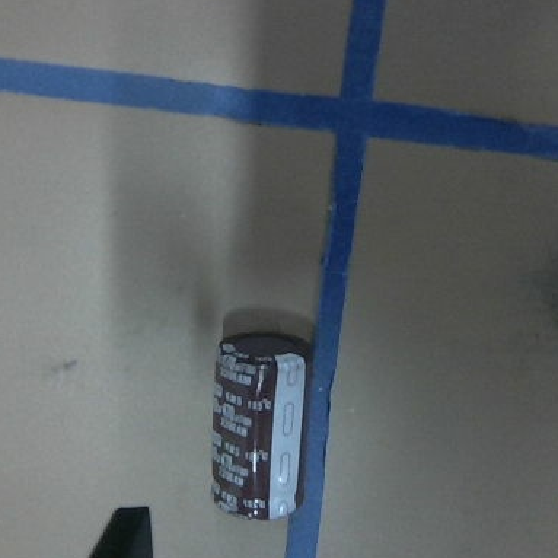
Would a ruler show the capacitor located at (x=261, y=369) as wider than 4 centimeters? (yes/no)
No
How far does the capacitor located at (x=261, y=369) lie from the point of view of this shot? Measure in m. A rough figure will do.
About 0.20 meters from the camera.
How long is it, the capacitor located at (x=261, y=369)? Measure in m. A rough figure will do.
I'd put the capacitor located at (x=261, y=369) at 0.06 meters.
